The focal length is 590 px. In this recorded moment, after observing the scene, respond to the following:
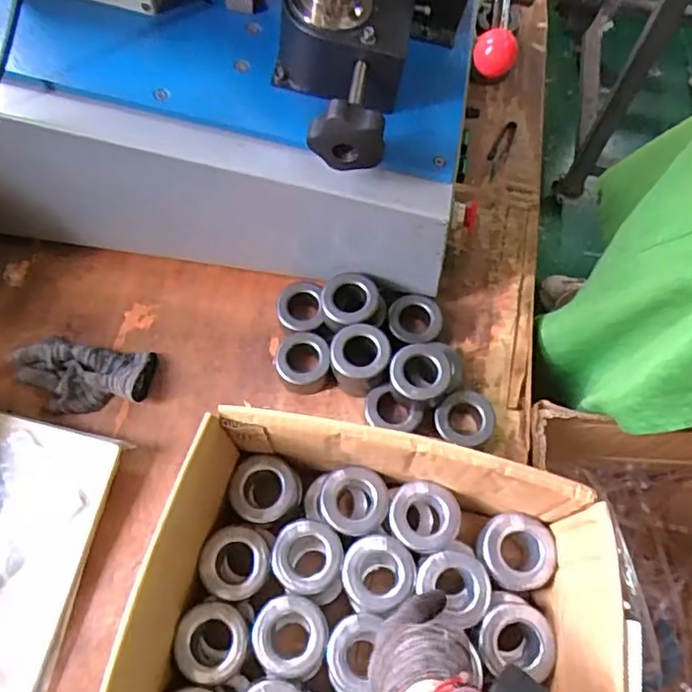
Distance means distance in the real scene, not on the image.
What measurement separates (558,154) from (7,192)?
4.555 feet

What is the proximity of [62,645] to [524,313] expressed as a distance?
23.37 inches

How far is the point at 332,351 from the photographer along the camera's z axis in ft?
1.986

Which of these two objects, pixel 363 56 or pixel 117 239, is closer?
pixel 363 56

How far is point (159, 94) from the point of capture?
52.7 cm

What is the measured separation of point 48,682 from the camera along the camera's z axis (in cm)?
53.6

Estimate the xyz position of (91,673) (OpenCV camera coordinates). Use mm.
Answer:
(-238, 307, 550)

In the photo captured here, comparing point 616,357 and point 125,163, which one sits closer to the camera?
point 125,163

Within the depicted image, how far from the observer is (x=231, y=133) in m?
0.537

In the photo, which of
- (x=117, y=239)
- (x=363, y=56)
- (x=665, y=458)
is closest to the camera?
(x=363, y=56)

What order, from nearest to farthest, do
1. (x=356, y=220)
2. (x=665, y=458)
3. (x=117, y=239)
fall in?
(x=356, y=220) → (x=117, y=239) → (x=665, y=458)

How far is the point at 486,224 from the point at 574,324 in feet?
0.597

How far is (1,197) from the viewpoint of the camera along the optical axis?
0.628 metres

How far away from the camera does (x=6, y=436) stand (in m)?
0.585

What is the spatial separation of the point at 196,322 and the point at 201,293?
0.121 feet

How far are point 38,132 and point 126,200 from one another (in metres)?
0.099

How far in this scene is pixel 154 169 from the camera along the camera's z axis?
1.789 ft

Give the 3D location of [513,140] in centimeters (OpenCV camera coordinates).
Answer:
(22.4, -27.6, 79.8)

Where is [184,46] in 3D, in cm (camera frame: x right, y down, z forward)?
(-14.9, -27.7, 54.7)

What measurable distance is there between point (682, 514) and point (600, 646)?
52.8cm

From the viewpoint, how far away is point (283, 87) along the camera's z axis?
21.65 inches

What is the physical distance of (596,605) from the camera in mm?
431

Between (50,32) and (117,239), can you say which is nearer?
(50,32)
